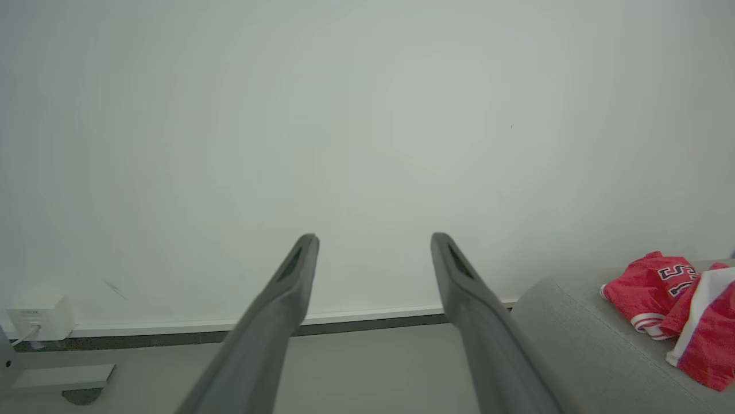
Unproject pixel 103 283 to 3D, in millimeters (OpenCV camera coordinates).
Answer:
(-575, 138, 580)

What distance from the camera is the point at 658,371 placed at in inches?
14.94

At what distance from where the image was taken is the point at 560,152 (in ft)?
2.35

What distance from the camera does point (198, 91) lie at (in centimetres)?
48.4

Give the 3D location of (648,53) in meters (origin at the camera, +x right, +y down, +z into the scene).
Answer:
(0.700, -0.417, 0.650)

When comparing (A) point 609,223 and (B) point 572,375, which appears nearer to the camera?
(B) point 572,375

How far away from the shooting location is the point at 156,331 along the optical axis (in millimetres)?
644

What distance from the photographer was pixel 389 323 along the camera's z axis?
32.64 inches

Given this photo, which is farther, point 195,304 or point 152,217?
point 195,304

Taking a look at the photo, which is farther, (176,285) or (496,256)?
(496,256)

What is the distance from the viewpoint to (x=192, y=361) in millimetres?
654

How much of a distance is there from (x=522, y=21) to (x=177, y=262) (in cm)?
89.5

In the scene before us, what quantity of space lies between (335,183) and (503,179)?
1.410 ft

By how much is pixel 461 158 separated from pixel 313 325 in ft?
1.89

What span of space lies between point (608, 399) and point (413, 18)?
729mm

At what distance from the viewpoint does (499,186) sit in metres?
0.72

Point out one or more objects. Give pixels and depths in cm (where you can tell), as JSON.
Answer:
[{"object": "striped garment", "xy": [710, 339]}, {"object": "jersey", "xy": [645, 290], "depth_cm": 44.1}]

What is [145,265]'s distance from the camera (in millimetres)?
586
